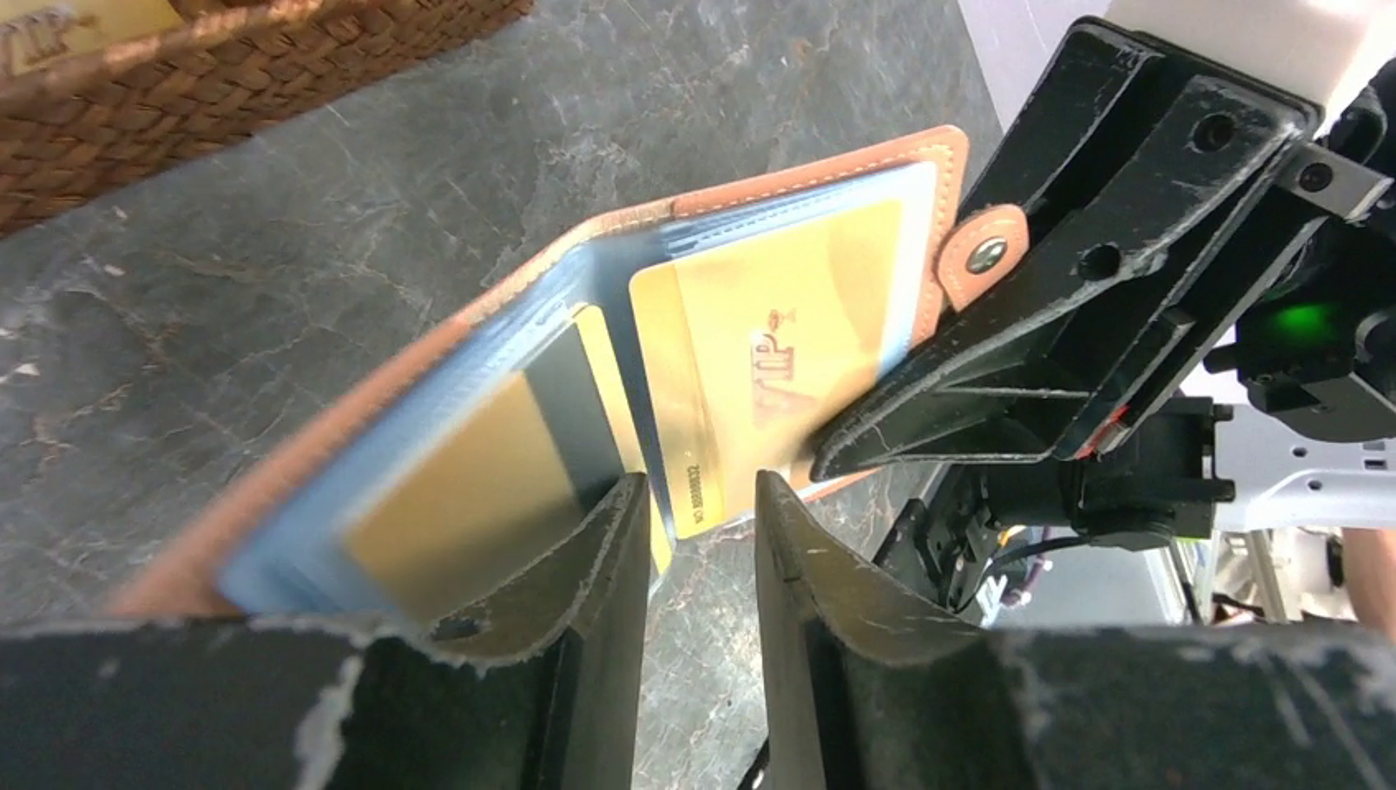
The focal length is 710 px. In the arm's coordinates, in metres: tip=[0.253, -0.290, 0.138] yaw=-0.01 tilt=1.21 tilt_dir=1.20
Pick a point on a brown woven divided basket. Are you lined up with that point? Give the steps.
Brown woven divided basket: pixel (137, 106)
Spot straight below the gripper: (676, 487)
Error right in the picture ≈ -0.097 m
Error up in the picture ≈ 0.079 m
Picture right, in the arm's axes = (cos(yaw), sin(yaw)) = (cos(-0.01), sin(-0.01)) = (1.000, -0.010)
Picture up, in the arm's axes = (-sin(yaw), cos(yaw)) = (0.010, 1.000)
Move = error right × picture right + error up × picture up = -0.097 × (1.000, -0.010) + 0.079 × (0.010, 1.000) = (-0.096, 0.080) m
Target = tip + move = (0.253, -0.290) + (-0.096, 0.080) = (0.157, -0.210) m
Length of the move = √((-0.096)² + 0.080²) = 0.125 m
Lined up (within 0.02 m)? 0.125 ≥ 0.02, so no
